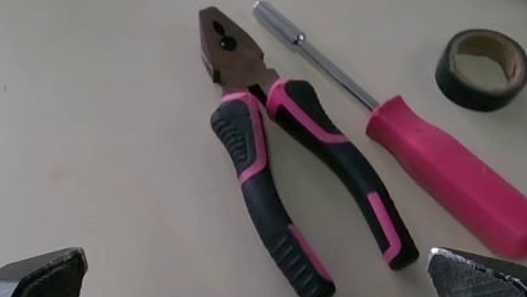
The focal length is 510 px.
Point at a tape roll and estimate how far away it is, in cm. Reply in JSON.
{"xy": [468, 88], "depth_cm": 23.5}
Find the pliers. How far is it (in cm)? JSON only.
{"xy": [243, 86], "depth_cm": 23.4}
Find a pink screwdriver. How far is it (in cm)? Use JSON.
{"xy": [456, 176], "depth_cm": 20.6}
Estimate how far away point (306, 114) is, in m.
0.221
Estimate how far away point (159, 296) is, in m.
0.197
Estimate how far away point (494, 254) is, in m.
0.205
